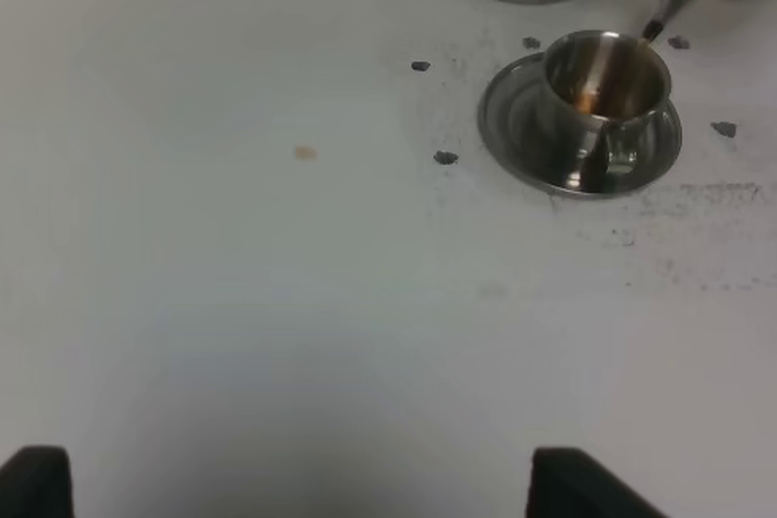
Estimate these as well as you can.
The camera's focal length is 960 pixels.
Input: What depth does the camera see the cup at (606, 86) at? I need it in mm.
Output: The camera is 460 millimetres from the cup at (606, 86).
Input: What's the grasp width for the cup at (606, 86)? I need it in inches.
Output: roughly 2.0 inches
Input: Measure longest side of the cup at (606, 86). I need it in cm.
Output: 7.3 centimetres.
